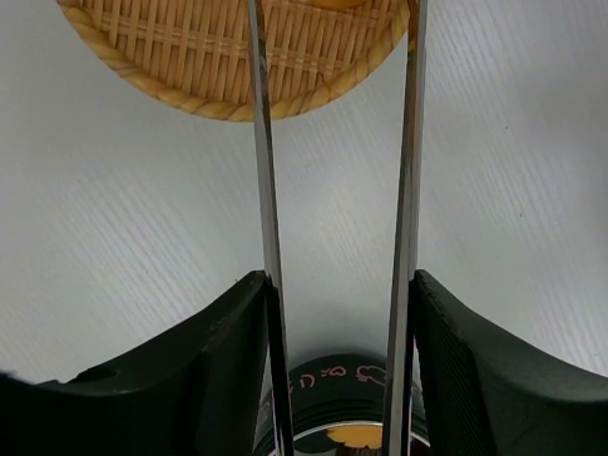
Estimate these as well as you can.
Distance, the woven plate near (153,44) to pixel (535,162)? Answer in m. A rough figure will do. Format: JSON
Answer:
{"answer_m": 0.21}
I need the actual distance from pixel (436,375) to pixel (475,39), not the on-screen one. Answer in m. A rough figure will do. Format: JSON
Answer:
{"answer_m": 0.20}
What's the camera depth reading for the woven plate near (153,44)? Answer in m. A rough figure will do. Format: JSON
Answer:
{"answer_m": 0.23}
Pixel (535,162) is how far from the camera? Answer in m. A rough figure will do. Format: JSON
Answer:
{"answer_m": 0.27}
